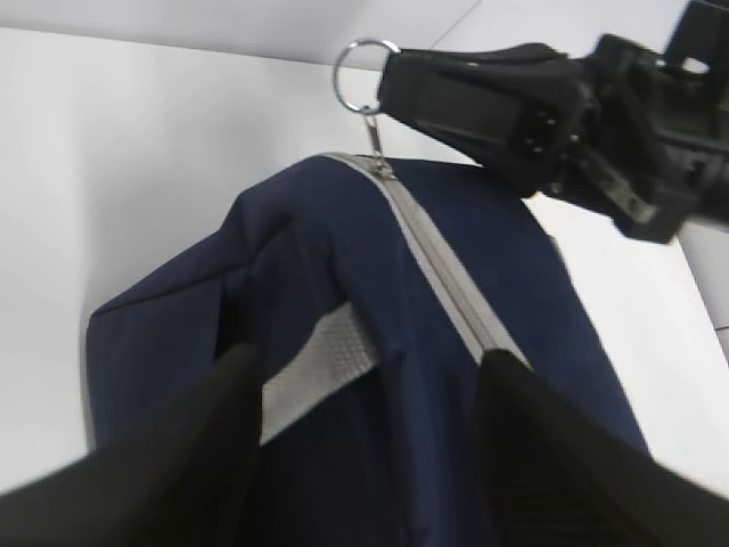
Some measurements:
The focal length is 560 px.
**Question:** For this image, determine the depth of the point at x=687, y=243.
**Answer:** about 73.4 cm

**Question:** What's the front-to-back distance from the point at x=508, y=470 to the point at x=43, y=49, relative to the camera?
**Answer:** about 26.0 cm

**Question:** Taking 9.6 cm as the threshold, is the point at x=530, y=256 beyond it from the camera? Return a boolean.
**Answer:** true

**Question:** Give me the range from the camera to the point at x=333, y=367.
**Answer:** about 16.8 cm

